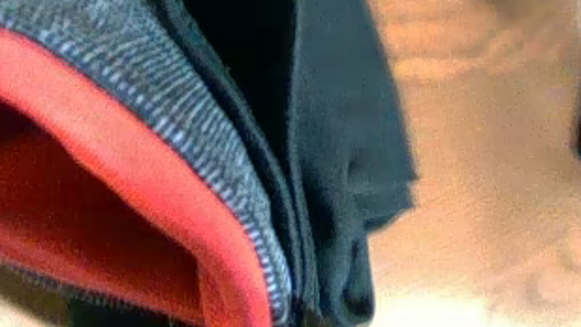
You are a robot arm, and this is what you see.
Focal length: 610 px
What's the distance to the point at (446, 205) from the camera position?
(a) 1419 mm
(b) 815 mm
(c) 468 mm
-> c
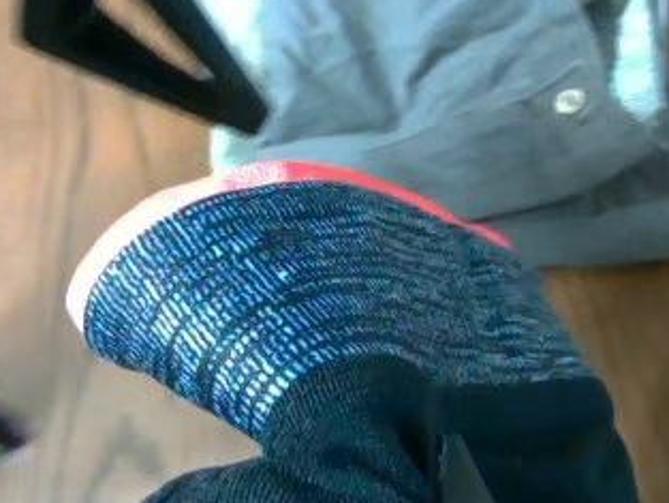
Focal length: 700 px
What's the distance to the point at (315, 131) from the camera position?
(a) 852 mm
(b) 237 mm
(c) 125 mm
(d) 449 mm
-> d
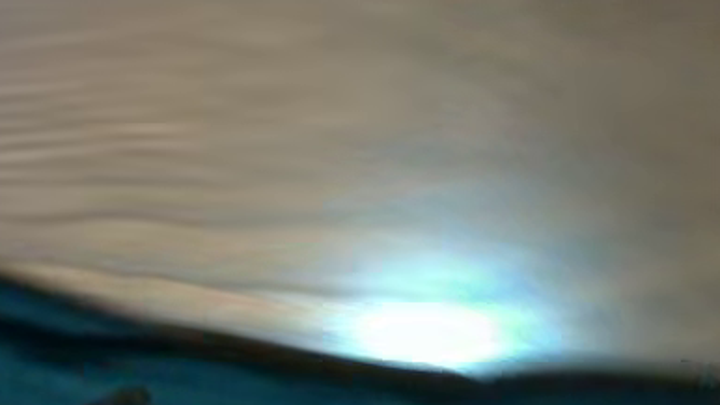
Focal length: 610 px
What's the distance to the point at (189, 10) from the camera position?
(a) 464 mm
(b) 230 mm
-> b
